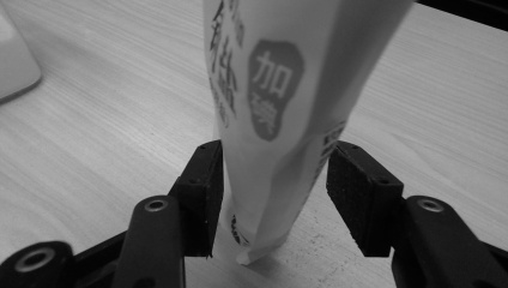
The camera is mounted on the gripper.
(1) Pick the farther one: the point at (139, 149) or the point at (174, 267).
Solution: the point at (139, 149)
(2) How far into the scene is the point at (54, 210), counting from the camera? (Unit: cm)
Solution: roughly 13.4 cm
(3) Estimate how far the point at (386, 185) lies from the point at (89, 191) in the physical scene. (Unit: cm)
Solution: roughly 14.7 cm
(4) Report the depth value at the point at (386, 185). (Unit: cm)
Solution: roughly 7.0 cm
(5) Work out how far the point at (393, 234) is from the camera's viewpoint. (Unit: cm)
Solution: roughly 7.3 cm
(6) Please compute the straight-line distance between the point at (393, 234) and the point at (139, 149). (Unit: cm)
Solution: roughly 14.7 cm
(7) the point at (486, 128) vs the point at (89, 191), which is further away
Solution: the point at (486, 128)
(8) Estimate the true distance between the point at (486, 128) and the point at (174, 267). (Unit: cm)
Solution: roughly 28.2 cm
